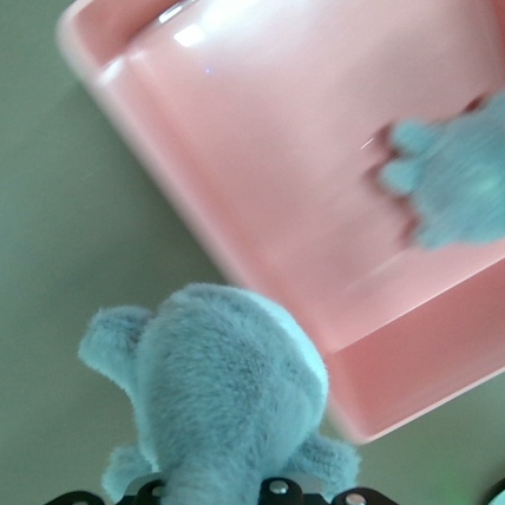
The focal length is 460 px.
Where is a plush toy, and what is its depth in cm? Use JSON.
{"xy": [223, 402], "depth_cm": 13.7}
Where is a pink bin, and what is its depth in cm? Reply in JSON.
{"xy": [235, 225], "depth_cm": 35.0}
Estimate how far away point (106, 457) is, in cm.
44.2
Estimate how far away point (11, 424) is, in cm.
41.2
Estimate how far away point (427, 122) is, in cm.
33.4
